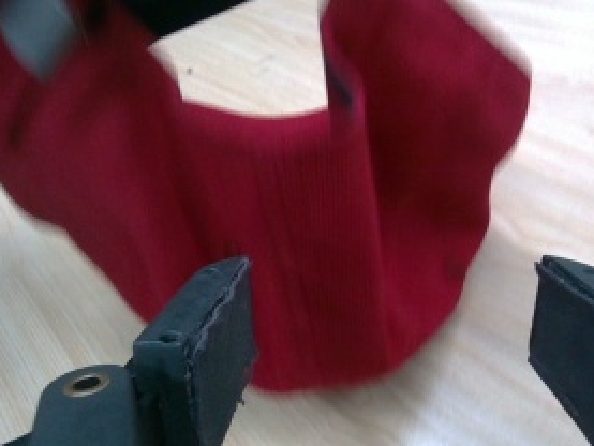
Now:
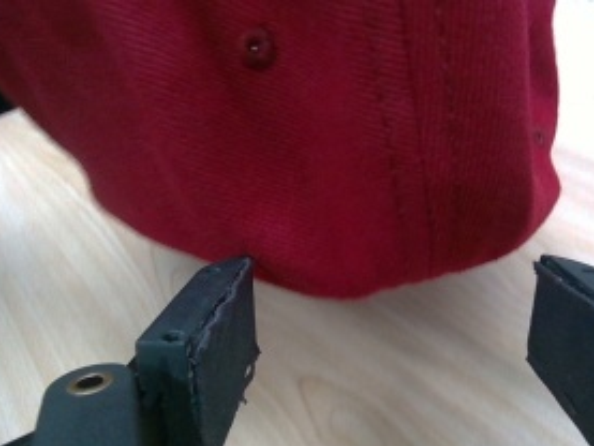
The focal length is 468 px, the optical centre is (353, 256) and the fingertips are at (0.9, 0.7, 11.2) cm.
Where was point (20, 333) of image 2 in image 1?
[42, 313]
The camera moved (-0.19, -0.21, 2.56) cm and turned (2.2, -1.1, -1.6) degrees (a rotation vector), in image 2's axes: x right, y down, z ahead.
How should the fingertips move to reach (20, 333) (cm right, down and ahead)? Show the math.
Same point in image 1: (42, 313)
Lens distortion: small
Without the rotation = (42, 313) rotated by (-2.2, 1.1, 1.6) degrees = (52, 322)
Disparity in x = 52 - 20 = 32 px
Pixels from centre = 52 - 353 = -301 px
Depth = (focal length * move right - pixels from centre * move ahead) / disparity = (468 * (-0.19) - (-301) * 2.56) / 32 = (-88.92 - (-770.56)) / 32 = 681.64 / 32 = 21.3 cm
Right of the camera = (x - centre x) * depth / focal length = (20 - 353) * 21.3 / 468 = -15.2 cm
Down from the camera = (y - centre y) * depth / focal length = (333 - 256) * 21.3 / 468 = 3.5 cm
From the fingertips = (right, down, depth) - fingertips = (-15.2, 3.5, 21.3) - (0.9, 0.7, 11.2) = (-16.1, 2.8, 10.1) cm
Between the fingers? no
